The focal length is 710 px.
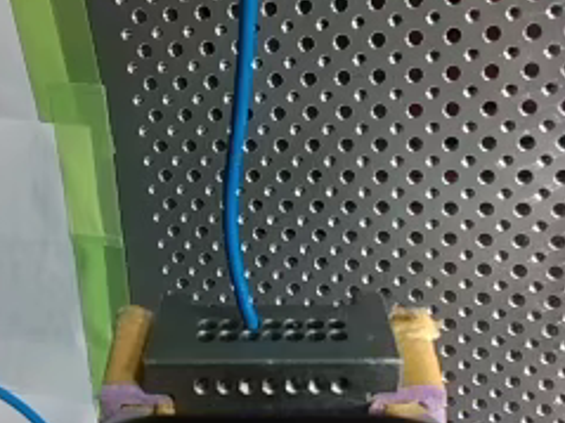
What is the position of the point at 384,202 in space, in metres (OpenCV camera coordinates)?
(0.062, -0.006, 0.438)

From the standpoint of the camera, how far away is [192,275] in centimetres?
48.8

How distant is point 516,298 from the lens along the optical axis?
1.448 feet

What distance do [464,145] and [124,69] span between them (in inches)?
8.25

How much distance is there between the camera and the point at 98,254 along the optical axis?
0.501 m

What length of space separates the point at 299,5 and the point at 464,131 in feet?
0.381

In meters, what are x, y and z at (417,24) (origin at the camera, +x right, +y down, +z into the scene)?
(0.072, -0.100, 0.388)

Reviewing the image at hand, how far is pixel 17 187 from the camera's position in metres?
0.498

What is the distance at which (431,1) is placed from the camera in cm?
38.2

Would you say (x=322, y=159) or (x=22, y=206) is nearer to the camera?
(x=322, y=159)

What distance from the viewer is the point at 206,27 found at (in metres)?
0.416

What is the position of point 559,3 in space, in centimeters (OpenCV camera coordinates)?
(14.0, -10.5, 36.9)

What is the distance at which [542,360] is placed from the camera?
0.450 meters

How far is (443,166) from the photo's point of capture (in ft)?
1.364

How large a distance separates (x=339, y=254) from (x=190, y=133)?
0.121 metres

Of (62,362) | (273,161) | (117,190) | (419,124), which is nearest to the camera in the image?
(419,124)

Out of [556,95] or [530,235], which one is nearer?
[556,95]

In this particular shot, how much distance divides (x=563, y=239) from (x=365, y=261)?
11.7 centimetres

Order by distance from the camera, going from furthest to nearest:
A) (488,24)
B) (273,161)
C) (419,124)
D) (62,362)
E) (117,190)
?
(62,362) → (117,190) → (273,161) → (419,124) → (488,24)

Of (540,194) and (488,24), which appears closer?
(488,24)

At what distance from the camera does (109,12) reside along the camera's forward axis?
42.8 cm

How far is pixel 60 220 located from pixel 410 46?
0.268 meters

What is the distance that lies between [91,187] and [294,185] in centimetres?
14.2
